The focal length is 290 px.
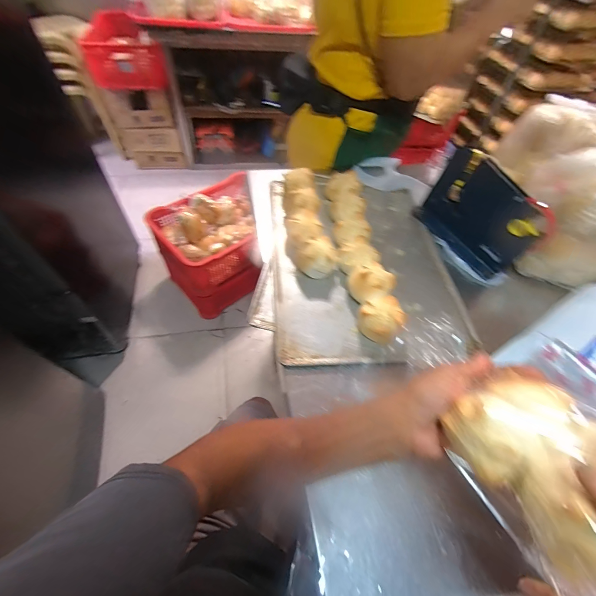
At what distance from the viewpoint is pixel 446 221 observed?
0.615m

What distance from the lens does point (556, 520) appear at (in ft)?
0.631

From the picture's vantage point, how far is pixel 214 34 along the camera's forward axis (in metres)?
1.409

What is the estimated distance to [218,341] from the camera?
46.60 inches

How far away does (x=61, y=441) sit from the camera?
116.1cm

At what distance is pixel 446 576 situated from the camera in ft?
1.032

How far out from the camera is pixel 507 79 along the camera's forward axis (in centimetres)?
135.2

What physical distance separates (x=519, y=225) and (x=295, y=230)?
38.1 cm

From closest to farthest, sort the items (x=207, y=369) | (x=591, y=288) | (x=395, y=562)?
1. (x=395, y=562)
2. (x=591, y=288)
3. (x=207, y=369)

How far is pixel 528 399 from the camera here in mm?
243

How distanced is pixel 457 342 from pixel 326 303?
0.219 meters

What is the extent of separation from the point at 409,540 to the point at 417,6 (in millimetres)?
777

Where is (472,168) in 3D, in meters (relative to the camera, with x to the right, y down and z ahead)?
(0.316, -0.235, 0.540)

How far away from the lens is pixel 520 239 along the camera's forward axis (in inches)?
20.40

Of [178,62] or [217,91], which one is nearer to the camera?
[178,62]

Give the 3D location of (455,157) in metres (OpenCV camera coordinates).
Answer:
(0.294, -0.261, 0.554)

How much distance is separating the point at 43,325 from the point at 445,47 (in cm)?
120.7

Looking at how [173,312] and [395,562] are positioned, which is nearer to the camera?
[395,562]

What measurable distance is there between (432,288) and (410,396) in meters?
0.312

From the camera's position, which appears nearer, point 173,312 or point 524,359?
point 524,359

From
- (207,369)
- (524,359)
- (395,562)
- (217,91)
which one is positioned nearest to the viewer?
(395,562)

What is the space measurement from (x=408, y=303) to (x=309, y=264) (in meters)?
0.186

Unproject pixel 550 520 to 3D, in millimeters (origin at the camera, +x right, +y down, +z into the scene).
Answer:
(165, 146, 194)
